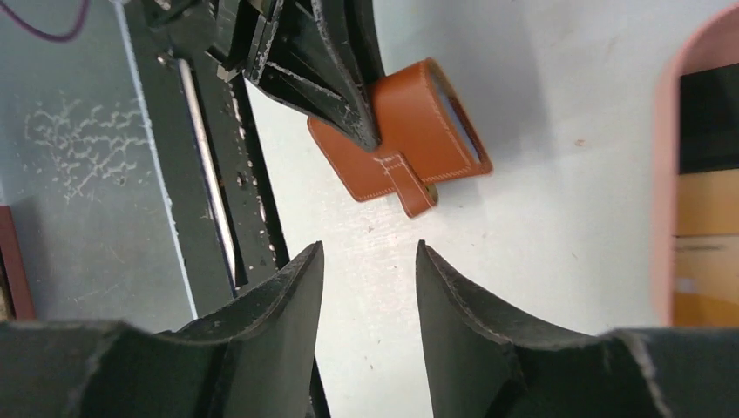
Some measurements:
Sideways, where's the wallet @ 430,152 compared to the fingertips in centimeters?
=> 3.5 right
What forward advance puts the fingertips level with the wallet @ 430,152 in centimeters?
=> 8.1
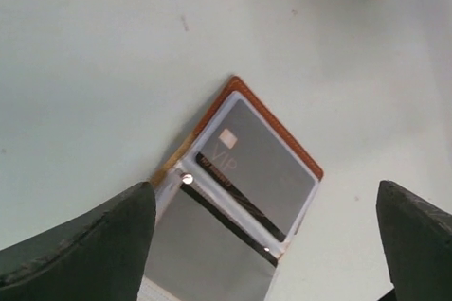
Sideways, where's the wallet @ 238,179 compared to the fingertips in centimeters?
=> 1.7 left
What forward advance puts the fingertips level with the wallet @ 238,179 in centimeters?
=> 6.3
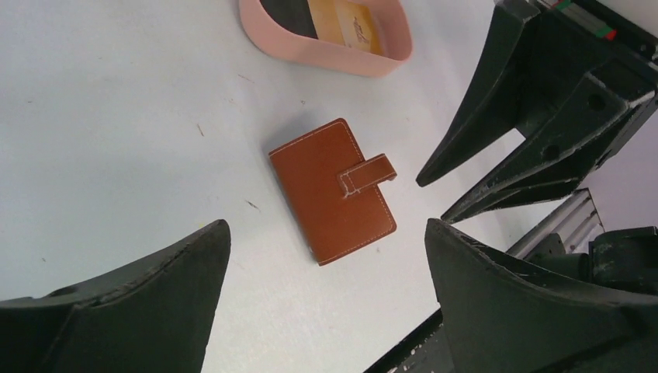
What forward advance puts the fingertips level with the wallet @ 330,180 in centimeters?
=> 9.8
